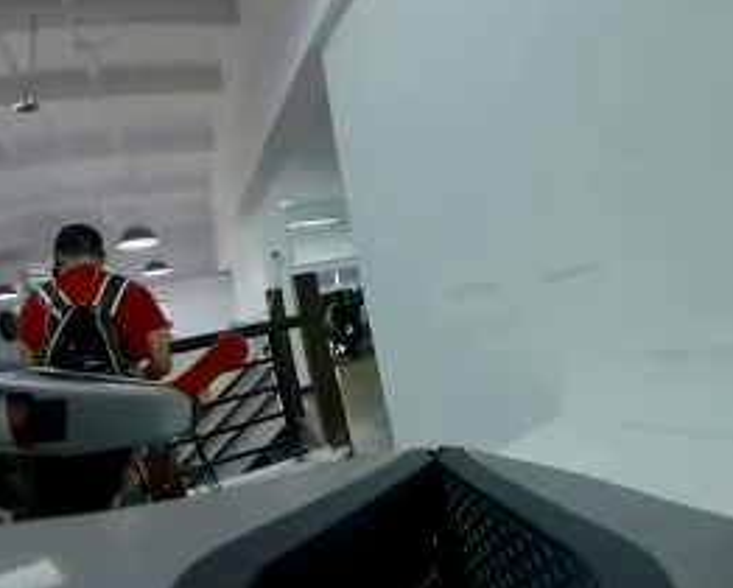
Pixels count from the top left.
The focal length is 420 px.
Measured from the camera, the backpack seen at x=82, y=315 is 116 cm away.
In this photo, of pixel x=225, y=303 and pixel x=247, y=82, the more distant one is pixel x=225, y=303.
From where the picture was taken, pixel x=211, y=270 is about 538 cm away.
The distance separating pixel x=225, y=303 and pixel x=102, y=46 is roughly 302 cm.
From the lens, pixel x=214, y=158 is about 514 cm away.
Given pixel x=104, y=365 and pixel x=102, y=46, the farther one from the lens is pixel x=102, y=46.
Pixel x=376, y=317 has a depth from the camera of 151 cm.
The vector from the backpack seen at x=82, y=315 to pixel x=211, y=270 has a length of 439 cm.
